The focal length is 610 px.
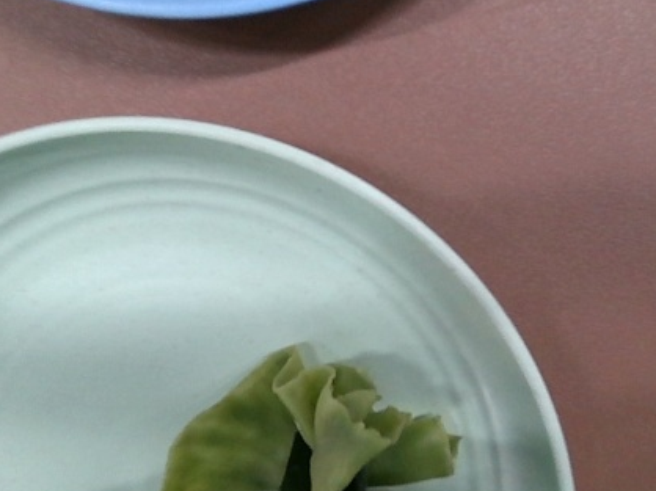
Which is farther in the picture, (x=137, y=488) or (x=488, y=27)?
(x=137, y=488)

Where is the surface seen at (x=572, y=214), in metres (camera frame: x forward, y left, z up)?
(0.151, -0.062, 0.008)

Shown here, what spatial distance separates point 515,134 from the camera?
0.150 meters

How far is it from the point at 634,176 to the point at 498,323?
0.052 metres

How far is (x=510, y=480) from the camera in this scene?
15.0 centimetres

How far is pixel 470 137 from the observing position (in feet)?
0.498

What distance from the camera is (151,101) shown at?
16.1 cm

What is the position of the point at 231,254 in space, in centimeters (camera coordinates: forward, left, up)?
(15.7, 2.4, -0.2)

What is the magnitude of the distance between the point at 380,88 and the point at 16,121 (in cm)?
9.7

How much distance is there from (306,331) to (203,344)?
2.8cm

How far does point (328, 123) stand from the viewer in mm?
156

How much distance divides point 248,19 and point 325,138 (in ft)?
0.117

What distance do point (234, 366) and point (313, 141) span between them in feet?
0.204

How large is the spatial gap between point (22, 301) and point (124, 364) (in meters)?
0.030

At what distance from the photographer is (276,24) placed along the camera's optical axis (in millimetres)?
154

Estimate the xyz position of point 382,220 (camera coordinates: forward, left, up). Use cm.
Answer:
(14.8, -1.3, 0.6)

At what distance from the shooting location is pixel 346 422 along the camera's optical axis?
137 mm

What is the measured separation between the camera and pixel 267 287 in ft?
0.517

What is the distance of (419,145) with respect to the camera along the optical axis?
154 mm
